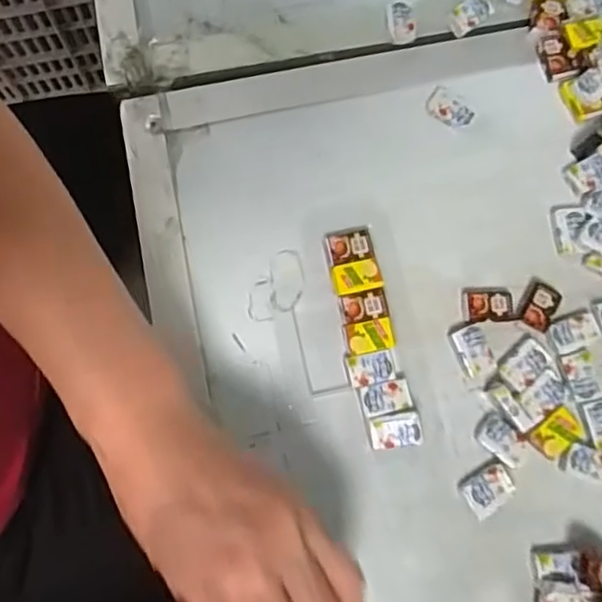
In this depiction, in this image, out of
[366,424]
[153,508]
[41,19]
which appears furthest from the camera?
[41,19]

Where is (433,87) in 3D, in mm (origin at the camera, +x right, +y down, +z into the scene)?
(80, -130, 379)

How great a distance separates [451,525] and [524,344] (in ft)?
0.34

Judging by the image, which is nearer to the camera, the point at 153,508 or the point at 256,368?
the point at 153,508

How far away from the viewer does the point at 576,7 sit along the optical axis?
39.5 cm

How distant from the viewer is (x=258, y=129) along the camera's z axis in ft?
1.22

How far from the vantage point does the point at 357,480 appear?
354 mm

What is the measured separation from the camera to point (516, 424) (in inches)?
13.98

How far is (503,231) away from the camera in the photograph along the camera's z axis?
0.38m

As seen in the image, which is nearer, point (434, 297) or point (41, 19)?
point (434, 297)

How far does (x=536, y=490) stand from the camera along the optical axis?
0.36 metres

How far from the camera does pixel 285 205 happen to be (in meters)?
0.37

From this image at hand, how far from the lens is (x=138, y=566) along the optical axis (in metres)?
0.52

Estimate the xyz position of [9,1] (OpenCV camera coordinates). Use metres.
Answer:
(-0.375, -0.386, 0.734)

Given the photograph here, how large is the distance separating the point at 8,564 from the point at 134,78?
1.131 feet

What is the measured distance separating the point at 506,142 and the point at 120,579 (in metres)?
0.43

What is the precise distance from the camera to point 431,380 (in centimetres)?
36.6

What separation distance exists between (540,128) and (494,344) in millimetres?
133

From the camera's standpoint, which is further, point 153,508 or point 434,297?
point 434,297

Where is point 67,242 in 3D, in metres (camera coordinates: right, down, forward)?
(-0.101, -0.025, 0.262)

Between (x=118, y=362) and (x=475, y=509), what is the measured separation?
0.659 feet

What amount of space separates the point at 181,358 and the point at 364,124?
175mm

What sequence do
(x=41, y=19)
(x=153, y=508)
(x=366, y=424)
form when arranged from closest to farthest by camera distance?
(x=153, y=508) → (x=366, y=424) → (x=41, y=19)
